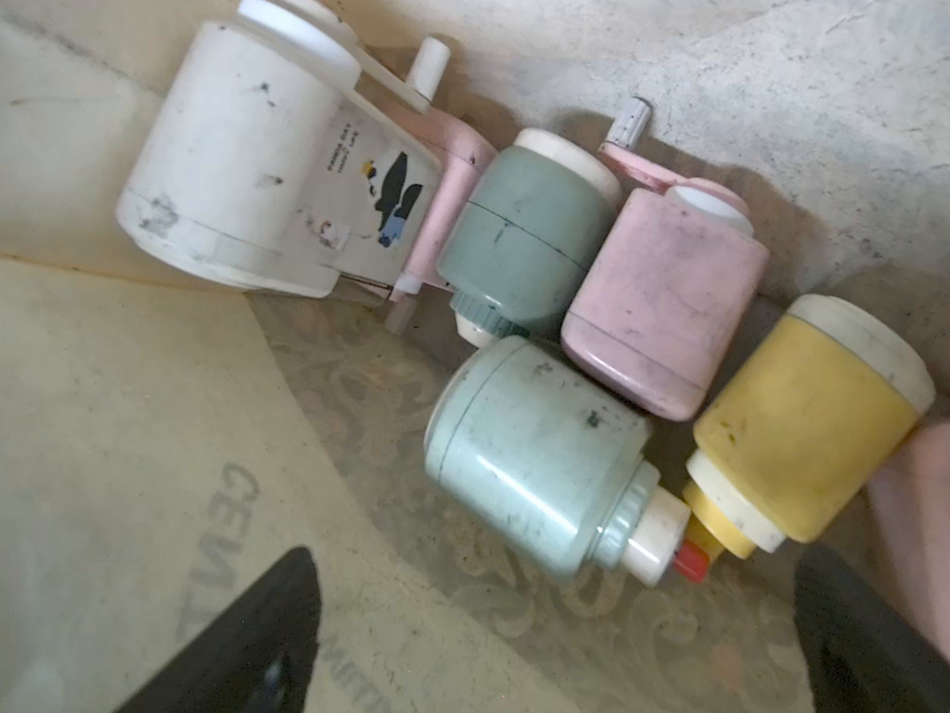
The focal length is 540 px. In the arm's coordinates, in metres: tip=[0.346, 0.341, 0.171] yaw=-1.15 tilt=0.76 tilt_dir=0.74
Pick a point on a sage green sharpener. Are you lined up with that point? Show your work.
Sage green sharpener: at (540, 213)
Going straight down, the gripper lands at: (609, 521)
Gap right in the picture ≈ -0.028 m
Gap up in the picture ≈ 0.101 m
Picture right, in the arm's axes = (cos(yaw), sin(yaw)) = (cos(-1.15), sin(-1.15)) = (0.408, -0.913)
Picture up, in the arm's axes = (-sin(yaw), cos(yaw)) = (0.913, 0.408)
Move = gap right · picture right + gap up · picture up = -0.028 · (0.408, -0.913) + 0.101 · (0.913, 0.408) = (0.081, 0.067) m
Goal = tip + move = (0.346, 0.341) + (0.081, 0.067) = (0.427, 0.408) m
Length of the move = √(0.081² + 0.067²) = 0.105 m
Lined up (within 0.02 m)? 0.105 ≥ 0.02, so no
